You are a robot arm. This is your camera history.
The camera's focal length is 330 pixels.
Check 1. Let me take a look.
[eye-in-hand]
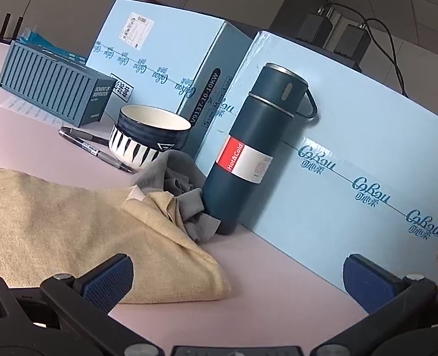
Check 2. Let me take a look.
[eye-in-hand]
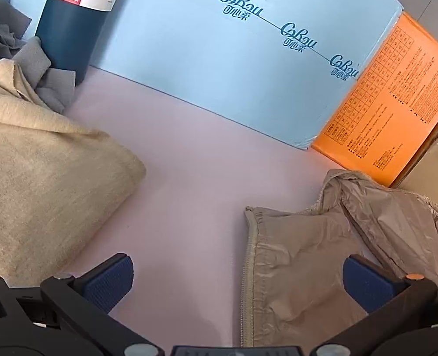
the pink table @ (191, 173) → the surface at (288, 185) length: 13.4 cm
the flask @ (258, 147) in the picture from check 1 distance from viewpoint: 39.7 cm
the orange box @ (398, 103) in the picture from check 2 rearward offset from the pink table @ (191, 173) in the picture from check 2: 21.0 cm
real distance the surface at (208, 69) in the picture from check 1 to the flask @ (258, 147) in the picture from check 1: 22.7 cm
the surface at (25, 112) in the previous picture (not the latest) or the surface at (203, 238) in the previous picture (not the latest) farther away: the surface at (25, 112) in the previous picture (not the latest)
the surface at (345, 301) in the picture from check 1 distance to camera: 39.8 cm
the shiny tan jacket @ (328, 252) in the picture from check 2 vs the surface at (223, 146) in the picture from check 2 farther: the surface at (223, 146) in the picture from check 2
